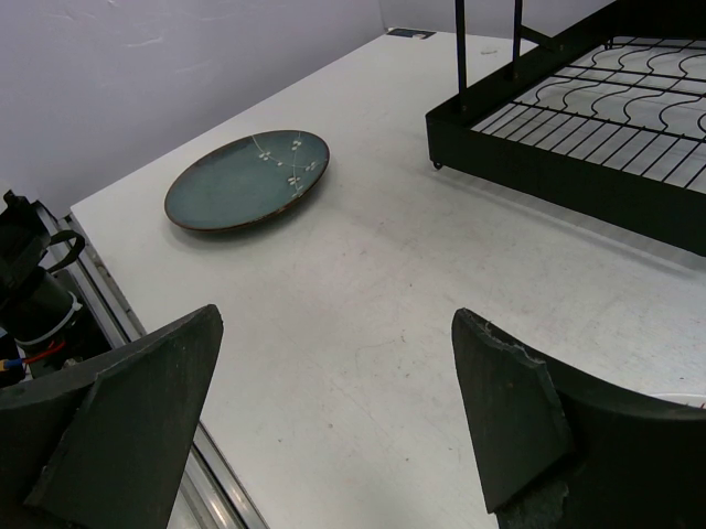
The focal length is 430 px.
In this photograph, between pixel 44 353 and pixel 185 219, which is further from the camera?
pixel 185 219

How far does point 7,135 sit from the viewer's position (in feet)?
1.993

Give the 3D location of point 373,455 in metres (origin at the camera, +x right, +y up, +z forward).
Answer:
(0.013, -0.122, 0.284)

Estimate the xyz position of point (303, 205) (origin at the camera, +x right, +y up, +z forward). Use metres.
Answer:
(-0.058, 0.077, 0.506)

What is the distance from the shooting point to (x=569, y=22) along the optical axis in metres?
0.663

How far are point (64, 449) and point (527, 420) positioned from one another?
0.085 m

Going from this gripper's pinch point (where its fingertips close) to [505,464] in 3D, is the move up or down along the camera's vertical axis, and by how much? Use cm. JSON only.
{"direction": "down", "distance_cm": 2.9}

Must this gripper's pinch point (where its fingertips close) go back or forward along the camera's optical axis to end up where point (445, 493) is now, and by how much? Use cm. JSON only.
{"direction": "forward", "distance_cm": 10.8}

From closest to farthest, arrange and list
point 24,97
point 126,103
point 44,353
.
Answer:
1. point 44,353
2. point 24,97
3. point 126,103

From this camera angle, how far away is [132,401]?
92mm

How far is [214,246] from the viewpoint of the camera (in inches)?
19.33

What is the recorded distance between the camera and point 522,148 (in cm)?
37.0

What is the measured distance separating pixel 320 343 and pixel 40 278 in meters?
0.278

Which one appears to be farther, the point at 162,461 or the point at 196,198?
the point at 196,198

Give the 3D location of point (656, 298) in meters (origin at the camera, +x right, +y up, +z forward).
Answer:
(0.225, -0.020, 0.317)

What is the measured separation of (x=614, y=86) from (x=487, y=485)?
56.5cm

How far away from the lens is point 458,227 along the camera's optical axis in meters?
0.419

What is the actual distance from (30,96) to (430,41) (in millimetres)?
649

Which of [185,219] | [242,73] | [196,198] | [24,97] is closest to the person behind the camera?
[185,219]

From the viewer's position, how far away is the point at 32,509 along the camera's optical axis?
0.067 meters

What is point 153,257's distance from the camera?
503mm

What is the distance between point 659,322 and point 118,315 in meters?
0.485

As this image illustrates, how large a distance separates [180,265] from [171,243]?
0.052 metres

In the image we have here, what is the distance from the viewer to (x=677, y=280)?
323 millimetres

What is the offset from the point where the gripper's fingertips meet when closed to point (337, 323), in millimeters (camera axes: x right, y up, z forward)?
(-8, -28, 220)

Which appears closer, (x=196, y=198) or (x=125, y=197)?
(x=196, y=198)

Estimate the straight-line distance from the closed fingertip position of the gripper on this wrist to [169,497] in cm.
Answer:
7.1
